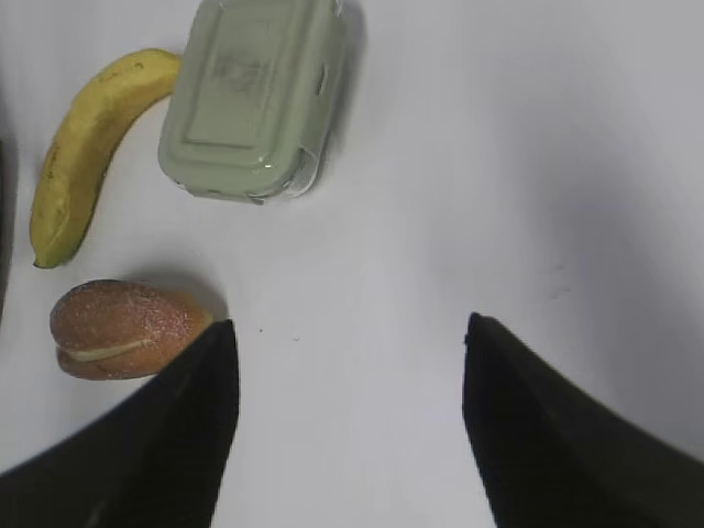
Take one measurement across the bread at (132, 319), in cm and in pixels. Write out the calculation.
Actual size ≈ 5.9 cm
Edges: (132, 282), (132, 378)
Size in the image = 378 - 282 = 96 px
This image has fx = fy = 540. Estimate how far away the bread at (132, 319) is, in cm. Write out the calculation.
Depth = focal length × actual size / size in the image = 540 × 5.9 / 96 = 33.2 cm
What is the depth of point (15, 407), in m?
0.413
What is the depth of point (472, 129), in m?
0.323
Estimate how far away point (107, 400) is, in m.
0.382
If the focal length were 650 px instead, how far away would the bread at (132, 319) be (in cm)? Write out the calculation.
Depth = focal length × actual size / size in the image = 650 × 5.9 / 96 = 39.9 cm
